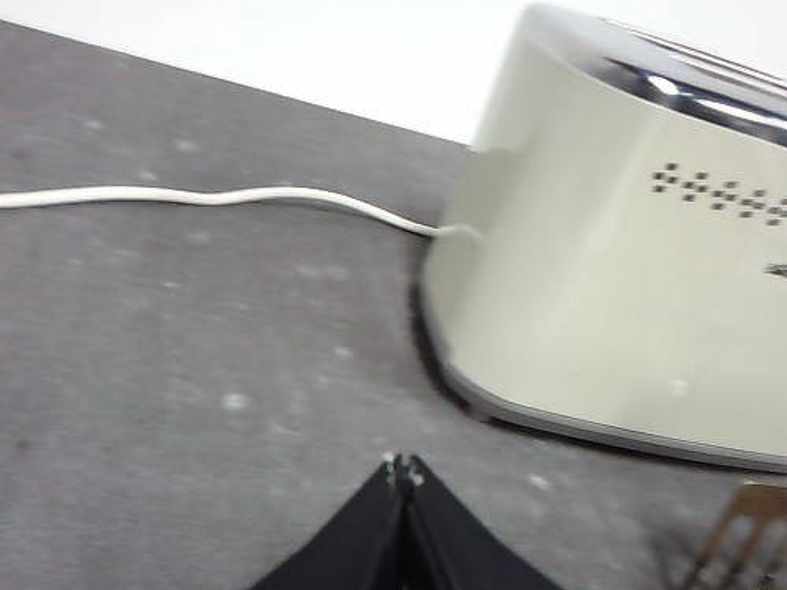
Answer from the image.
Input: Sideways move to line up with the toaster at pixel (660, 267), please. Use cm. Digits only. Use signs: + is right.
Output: +10.9
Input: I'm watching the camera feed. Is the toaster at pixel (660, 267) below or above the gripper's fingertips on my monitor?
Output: above
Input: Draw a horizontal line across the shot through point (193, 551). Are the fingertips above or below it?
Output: above
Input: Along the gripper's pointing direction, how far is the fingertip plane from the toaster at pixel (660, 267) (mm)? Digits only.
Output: 180
